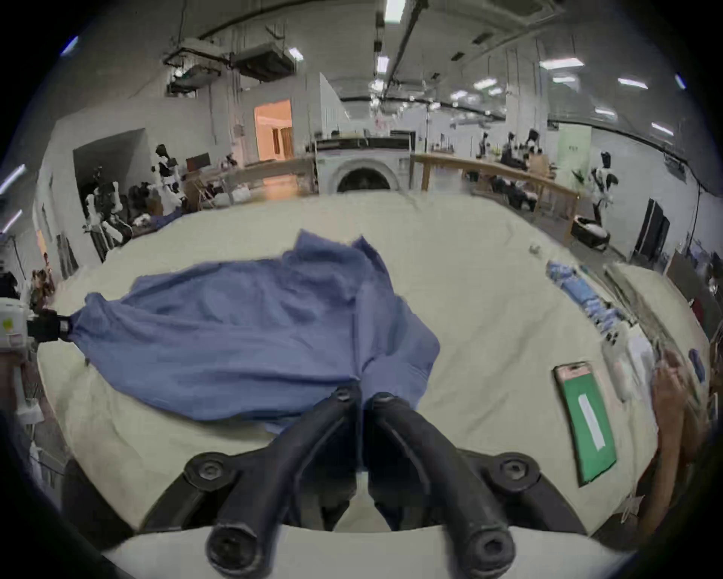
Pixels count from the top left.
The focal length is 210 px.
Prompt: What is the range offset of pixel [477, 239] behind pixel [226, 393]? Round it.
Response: 13 inches

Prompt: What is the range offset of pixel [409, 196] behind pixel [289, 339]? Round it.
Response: 23 inches

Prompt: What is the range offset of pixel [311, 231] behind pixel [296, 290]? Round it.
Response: 9 inches

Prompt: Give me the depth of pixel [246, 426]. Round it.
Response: 6 inches

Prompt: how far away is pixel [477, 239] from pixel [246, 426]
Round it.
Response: 22 inches

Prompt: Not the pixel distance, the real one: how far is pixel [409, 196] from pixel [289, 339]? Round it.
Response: 30 inches

